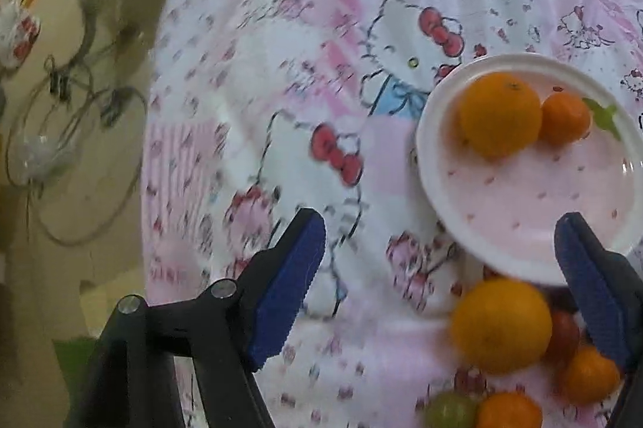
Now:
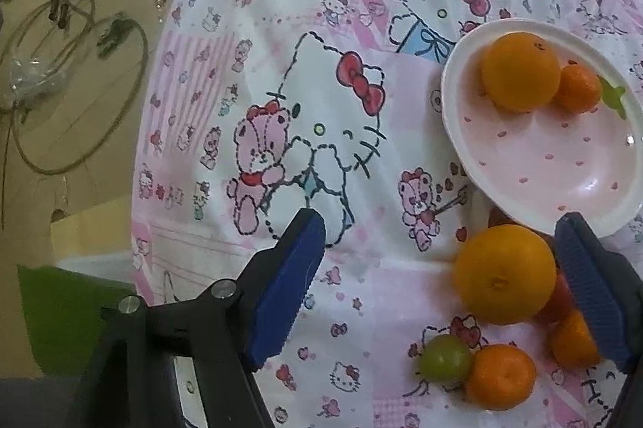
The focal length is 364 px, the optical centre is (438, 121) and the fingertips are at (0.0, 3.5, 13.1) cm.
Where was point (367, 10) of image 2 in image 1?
[335, 74]
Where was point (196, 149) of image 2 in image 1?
[194, 236]
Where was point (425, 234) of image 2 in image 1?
[419, 295]
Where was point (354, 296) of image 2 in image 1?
[356, 362]
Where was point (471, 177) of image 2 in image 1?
[456, 235]
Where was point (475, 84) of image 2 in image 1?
[455, 134]
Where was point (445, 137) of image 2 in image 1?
[426, 198]
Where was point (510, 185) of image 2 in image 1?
[501, 233]
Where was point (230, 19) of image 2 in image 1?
[207, 102]
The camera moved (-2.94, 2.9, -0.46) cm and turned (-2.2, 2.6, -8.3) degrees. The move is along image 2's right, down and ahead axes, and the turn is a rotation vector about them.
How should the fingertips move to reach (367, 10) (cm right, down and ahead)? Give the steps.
Match in image 1: (335, 74)
Lens distortion: small
Without the rotation = (335, 74) rotated by (2.2, -2.6, 8.3) degrees = (325, 43)
Disparity in x = 325 - 367 = -42 px
Pixels from centre = 325 - 438 = -113 px
Depth = (focal length × move right - pixels from centre × move ahead) / disparity = (364 × (-2.94) - (-113) × (-0.46)) / (-42) = (-1070.16 - 51.98) / (-42) = -1122.14 / (-42) = 26.7 cm
Right of the camera ≈ -5.5 cm
Down from the camera ≈ -8.5 cm
Offset = (right, down, depth) - fingertips = (-5.5, -8.5, 26.7) - (0.0, 3.5, 13.1) = (-5.5, -12.0, 13.6) cm
Would closing now pinch that exact spot? no
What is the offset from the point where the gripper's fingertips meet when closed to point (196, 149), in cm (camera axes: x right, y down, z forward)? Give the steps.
Match in image 1: (194, 236)
Lens distortion: too large to triangulate
Estimated depth ≈ 20.4 cm
Right of the camera ≈ -16.2 cm
Down from the camera ≈ 1.9 cm
Offset = (right, down, depth) - fingertips = (-16.2, 1.9, 20.4) - (0.0, 3.5, 13.1) = (-16.2, -1.6, 7.3) cm
Would closing now pinch that exact spot? no
